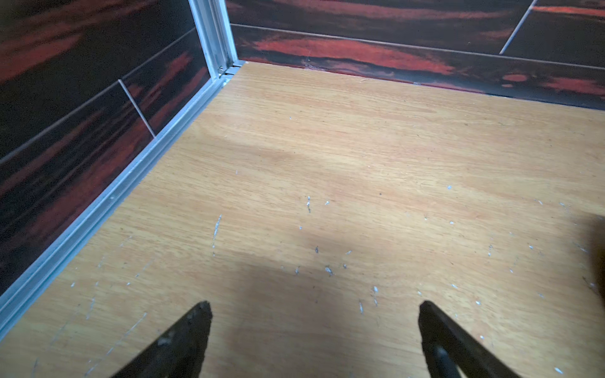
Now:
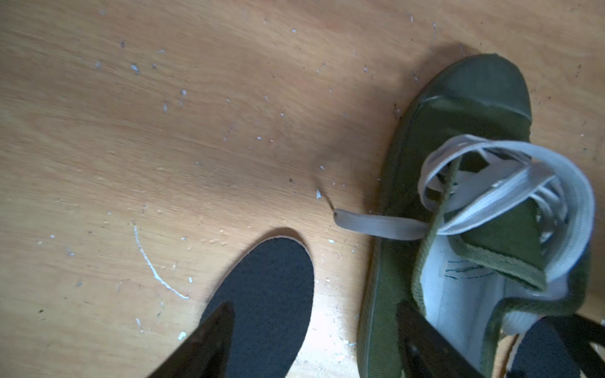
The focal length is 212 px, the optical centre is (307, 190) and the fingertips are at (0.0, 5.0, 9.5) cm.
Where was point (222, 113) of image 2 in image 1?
[418, 308]
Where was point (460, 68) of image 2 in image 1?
out of view
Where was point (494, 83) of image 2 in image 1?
out of view
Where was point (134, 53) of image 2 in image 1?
[326, 256]
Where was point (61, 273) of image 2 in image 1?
out of view
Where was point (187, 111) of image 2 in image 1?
[383, 310]
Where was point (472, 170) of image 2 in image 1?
out of view
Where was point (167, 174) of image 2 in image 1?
out of view
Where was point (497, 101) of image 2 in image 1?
out of view
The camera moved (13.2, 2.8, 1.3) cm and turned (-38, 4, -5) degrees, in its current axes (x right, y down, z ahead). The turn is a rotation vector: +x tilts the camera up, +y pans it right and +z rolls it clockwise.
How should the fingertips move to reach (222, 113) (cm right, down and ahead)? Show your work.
Same point in image 1: (418, 308)
Lens distortion: small
Corrected for the turn = (418, 308) rotated by (38, -4, 5) degrees = (384, 163)
Disparity in x = 384 - 222 = 162 px
Pixels from centre = 384 - 307 = 77 px
Depth = (focal length * move right - pixels from centre * move ahead) / disparity = (212 * 13.2 - 77 * 1.3) / 162 = (2798.4 - 100.1) / 162 = 2698.3 / 162 = 16.7 cm
Right of the camera: about -6.7 cm
Down from the camera: about -5.7 cm
Offset = (right, down, depth) - fingertips = (-6.7, -5.7, 16.7) - (0.0, 5.0, 9.5) = (-6.7, -10.7, 7.2) cm
Between the fingers? no
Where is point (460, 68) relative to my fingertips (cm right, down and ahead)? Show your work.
Same point in image 1: out of view, so can't triangulate
Estimated depth: about 17.1 cm
Right of the camera: about 12.4 cm
Down from the camera: about -9.2 cm
Offset = (right, down, depth) - fingertips = (12.4, -9.2, 17.1) - (0.0, 5.0, 9.5) = (12.4, -14.2, 7.6) cm
Between the fingers? no
